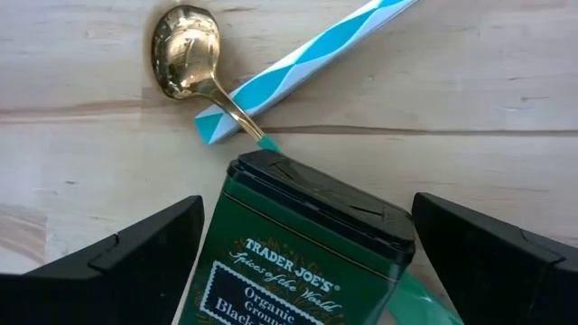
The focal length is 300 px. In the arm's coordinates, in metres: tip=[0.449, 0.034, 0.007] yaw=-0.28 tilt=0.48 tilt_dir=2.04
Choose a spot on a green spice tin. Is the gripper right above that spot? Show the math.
Green spice tin: at (302, 248)
Where the gripper would land: (316, 211)
Gap right in the picture ≈ 0.004 m
Gap up in the picture ≈ -0.005 m
Picture right, in the arm's axes = (cos(yaw), sin(yaw)) = (cos(-0.28), sin(-0.28)) = (0.961, -0.276)
Picture up, in the arm's axes = (-sin(yaw), cos(yaw)) = (0.276, 0.961)
Move = gap right × picture right + gap up × picture up = 0.004 × (0.961, -0.276) + (-0.005) × (0.276, 0.961) = (0.002, -0.006) m
Goal = tip + move = (0.449, 0.034) + (0.002, -0.006) = (0.451, 0.028) m
Length of the move = √(0.002² + (-0.006)²) = 0.006 m
Lined up (within 0.02 m)? 0.006 < 0.02, so yes
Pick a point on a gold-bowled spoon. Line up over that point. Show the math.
Gold-bowled spoon: at (185, 50)
Where the gripper would land: (316, 211)
Gap right in the picture ≈ -0.059 m
Gap up in the picture ≈ 0.066 m
Picture right, in the arm's axes = (cos(yaw), sin(yaw)) = (cos(-0.28), sin(-0.28)) = (0.961, -0.276)
Picture up, in the arm's axes = (-sin(yaw), cos(yaw)) = (0.276, 0.961)
Move = gap right × picture right + gap up × picture up = -0.059 × (0.961, -0.276) + 0.066 × (0.276, 0.961) = (-0.038, 0.080) m
Goal = tip + move = (0.449, 0.034) + (-0.038, 0.080) = (0.411, 0.114) m
Length of the move = √((-0.038)² + 0.080²) = 0.089 m
Already lined up (within 0.02 m)? 0.089 ≥ 0.02, so no
